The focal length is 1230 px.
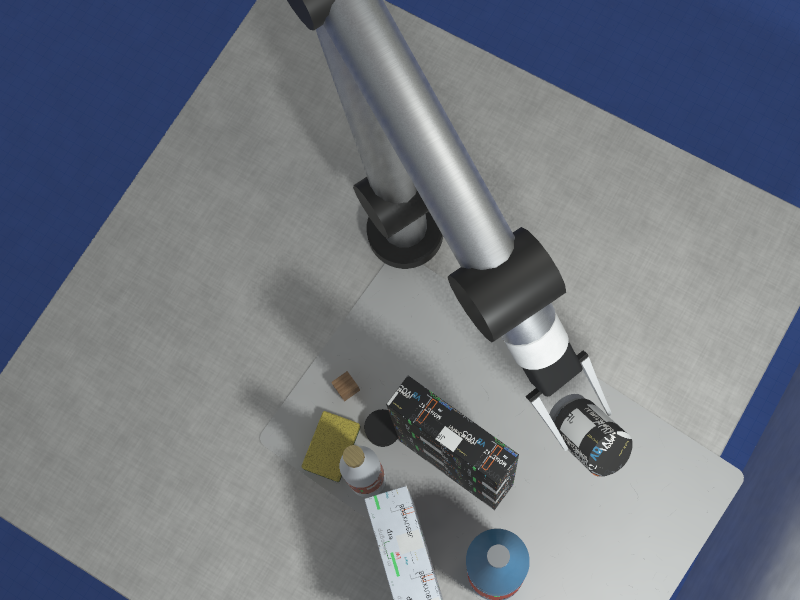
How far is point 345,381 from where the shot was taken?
1.983 metres

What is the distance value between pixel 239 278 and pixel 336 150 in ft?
0.924

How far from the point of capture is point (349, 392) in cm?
197.8

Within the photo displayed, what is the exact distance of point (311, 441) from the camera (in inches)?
77.48

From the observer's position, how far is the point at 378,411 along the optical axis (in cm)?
197.5

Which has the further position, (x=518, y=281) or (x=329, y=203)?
(x=329, y=203)

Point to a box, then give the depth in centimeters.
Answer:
[452, 442], 167.4 centimeters

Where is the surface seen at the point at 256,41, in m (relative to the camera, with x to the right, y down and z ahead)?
(-0.258, -0.465, 2.206)

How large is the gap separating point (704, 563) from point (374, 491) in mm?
822

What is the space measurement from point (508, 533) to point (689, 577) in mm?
953

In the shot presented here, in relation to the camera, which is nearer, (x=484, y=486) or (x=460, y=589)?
(x=484, y=486)

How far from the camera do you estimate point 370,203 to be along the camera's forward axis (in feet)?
6.074

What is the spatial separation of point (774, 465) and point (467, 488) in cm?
62.6

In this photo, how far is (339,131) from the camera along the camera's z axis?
7.039 ft

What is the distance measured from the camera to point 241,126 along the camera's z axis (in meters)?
2.160

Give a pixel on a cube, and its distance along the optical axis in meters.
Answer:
(345,386), 1.981 meters

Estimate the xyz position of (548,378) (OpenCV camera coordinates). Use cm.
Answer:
(18.9, 10.0, 156.1)

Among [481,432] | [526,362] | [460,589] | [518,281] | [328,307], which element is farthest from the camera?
[328,307]

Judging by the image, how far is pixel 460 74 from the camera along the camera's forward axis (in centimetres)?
216.2
